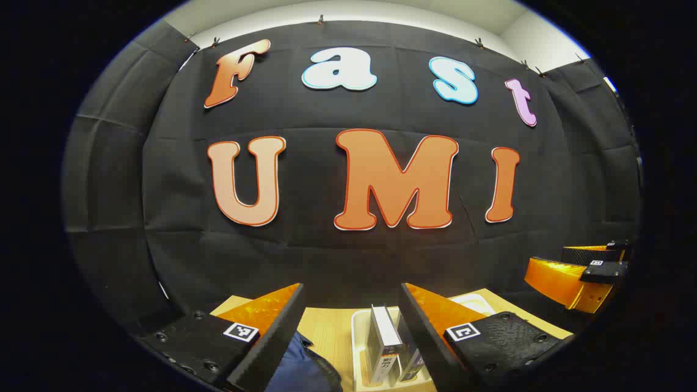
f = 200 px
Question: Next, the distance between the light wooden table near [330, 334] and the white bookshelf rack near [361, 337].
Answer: Approx. 18.4 centimeters.

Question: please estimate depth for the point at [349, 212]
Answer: Approx. 57.1 centimeters.

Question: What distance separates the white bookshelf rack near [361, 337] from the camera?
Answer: Approx. 35.4 centimeters.

